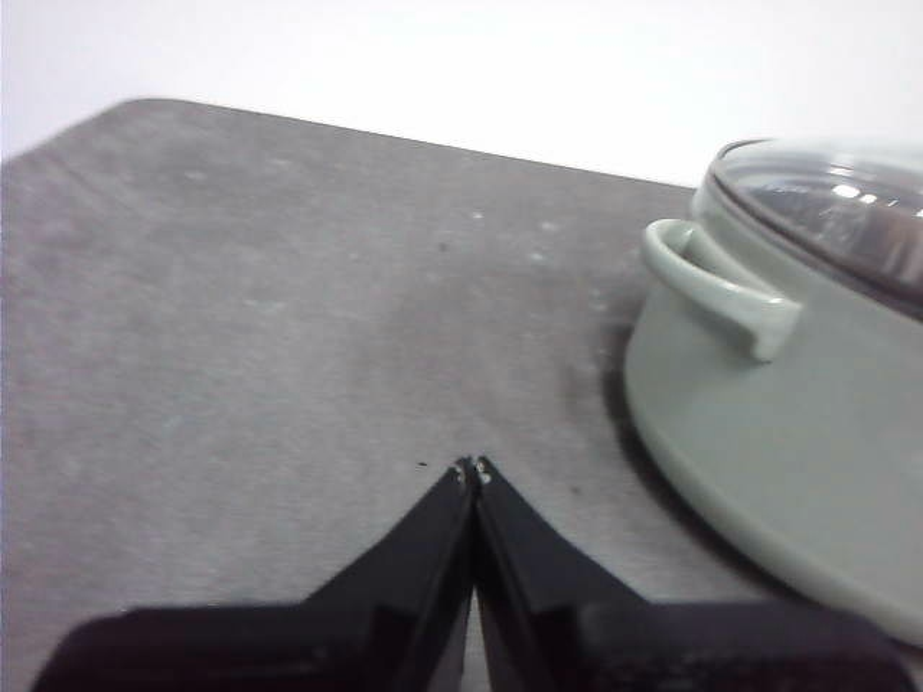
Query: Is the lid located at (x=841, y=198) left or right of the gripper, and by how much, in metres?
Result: right by 0.207
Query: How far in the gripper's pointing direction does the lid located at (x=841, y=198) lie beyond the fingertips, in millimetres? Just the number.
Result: 261
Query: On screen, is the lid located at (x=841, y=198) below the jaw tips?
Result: no
